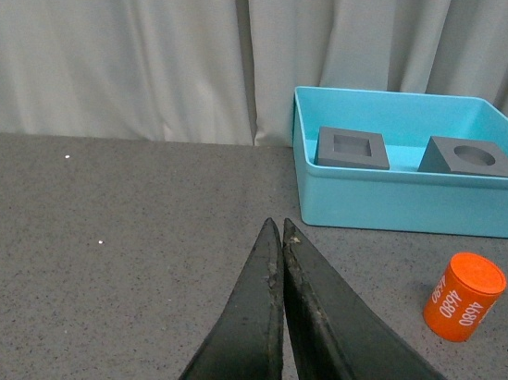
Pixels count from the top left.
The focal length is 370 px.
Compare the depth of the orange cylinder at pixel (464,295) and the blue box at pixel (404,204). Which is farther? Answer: blue box
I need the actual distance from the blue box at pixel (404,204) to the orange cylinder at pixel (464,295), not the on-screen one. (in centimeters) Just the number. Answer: 14.5
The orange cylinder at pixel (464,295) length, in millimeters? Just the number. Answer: 91
